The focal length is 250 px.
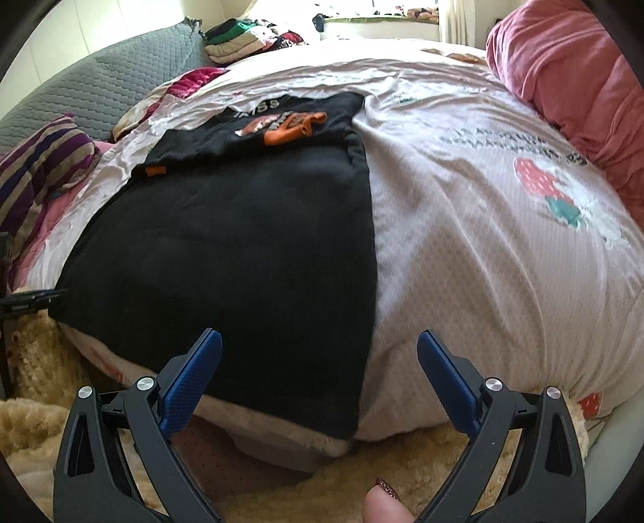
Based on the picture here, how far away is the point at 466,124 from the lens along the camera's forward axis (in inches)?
9.92

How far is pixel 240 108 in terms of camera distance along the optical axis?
0.454 metres

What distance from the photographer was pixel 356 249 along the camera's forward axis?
0.494 ft

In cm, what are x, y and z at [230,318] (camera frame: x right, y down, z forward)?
(-5.7, 3.5, 14.7)

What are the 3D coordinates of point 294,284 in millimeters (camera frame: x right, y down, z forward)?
(-16, 12, 149)

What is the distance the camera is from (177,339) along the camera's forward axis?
0.492ft

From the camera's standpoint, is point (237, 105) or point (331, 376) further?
point (237, 105)

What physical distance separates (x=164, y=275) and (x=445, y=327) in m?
0.208

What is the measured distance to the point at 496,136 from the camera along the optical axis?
0.753ft

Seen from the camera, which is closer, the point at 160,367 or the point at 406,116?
the point at 160,367

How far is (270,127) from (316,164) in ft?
0.451

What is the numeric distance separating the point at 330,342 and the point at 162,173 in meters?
0.358

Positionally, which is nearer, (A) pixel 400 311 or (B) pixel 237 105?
(A) pixel 400 311

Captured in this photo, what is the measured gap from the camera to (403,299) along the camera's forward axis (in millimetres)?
125

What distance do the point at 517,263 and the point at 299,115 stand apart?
0.310 metres

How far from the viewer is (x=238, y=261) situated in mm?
169

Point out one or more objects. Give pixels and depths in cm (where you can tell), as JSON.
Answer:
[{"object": "striped pillow", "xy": [44, 161]}, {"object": "black garment", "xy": [242, 241], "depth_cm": 18.0}, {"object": "pink blanket", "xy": [563, 80]}, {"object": "pale quilt", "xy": [483, 241], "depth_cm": 13.1}]

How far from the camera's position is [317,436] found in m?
0.129
